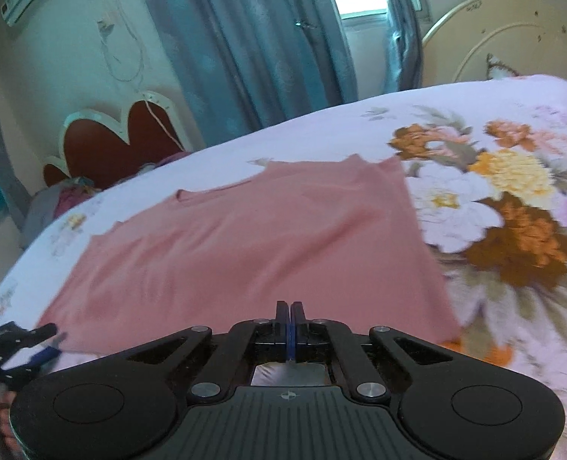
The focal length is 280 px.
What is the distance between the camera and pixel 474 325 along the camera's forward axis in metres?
0.159

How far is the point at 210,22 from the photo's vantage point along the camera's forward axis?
42.02 inches

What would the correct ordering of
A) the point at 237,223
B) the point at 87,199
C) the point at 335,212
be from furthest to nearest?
the point at 87,199, the point at 237,223, the point at 335,212

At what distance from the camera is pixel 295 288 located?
239mm

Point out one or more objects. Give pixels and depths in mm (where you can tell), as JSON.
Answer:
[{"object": "round cream board", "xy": [496, 32]}, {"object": "pink garment", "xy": [251, 244], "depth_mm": 305}, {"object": "floral bedsheet", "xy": [515, 213], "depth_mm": 218}]

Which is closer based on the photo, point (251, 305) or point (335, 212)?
point (251, 305)

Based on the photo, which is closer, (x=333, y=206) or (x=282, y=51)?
(x=333, y=206)

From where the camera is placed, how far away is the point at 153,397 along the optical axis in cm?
4.9

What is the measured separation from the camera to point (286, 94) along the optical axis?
1.302 m

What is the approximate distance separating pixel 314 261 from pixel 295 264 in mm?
18

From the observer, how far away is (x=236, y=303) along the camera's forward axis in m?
0.247

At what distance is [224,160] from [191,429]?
54.5 cm

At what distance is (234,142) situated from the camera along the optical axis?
624mm

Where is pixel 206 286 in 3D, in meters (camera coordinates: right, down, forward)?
(-0.080, 0.058, 0.277)

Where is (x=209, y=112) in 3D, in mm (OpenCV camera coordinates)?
(-396, -628, 1376)

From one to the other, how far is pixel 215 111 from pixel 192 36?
43.9 cm

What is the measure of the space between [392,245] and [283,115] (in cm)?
131.8

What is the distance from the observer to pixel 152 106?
1395 mm
